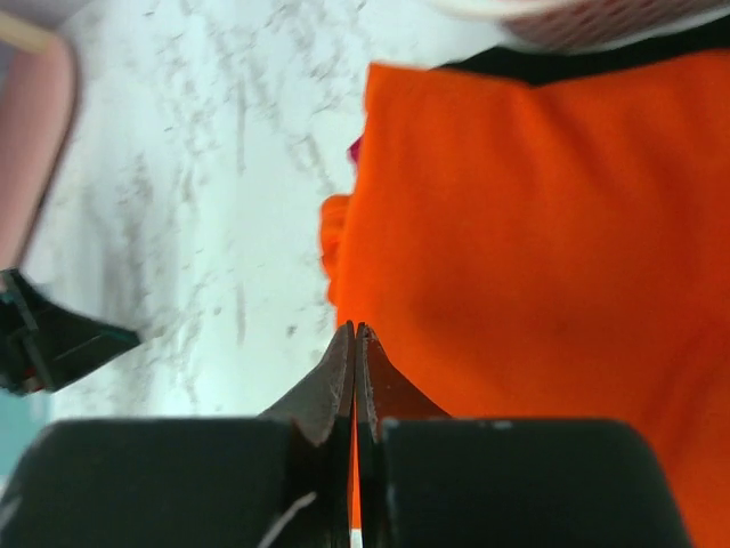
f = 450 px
The z-distance from the camera to point (575, 389) is 15 centimeters.
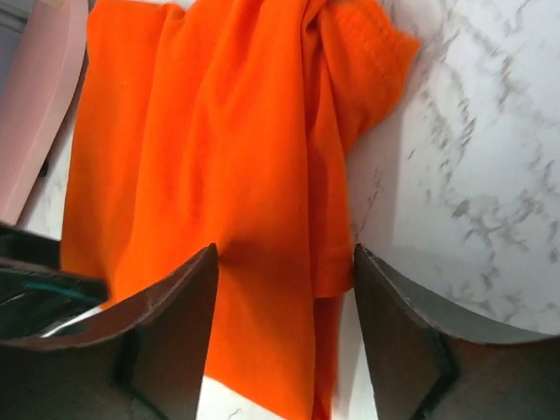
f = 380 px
The z-distance from the camera to point (320, 83) is 14 centimeters.
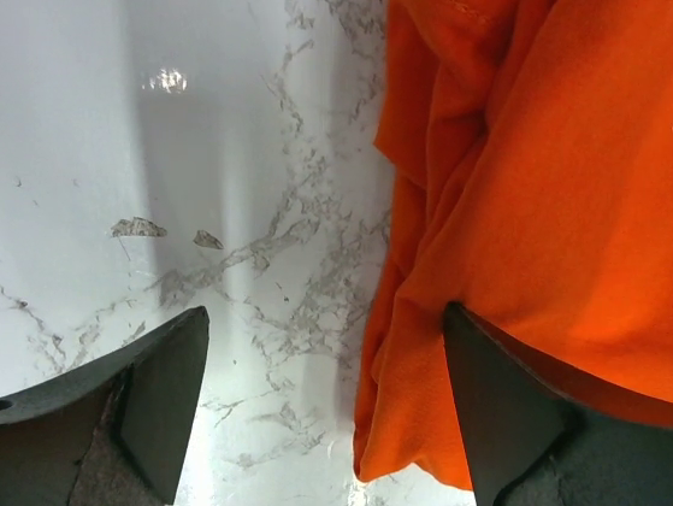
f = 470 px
The z-distance from the camera to point (592, 264) is 13 centimeters.
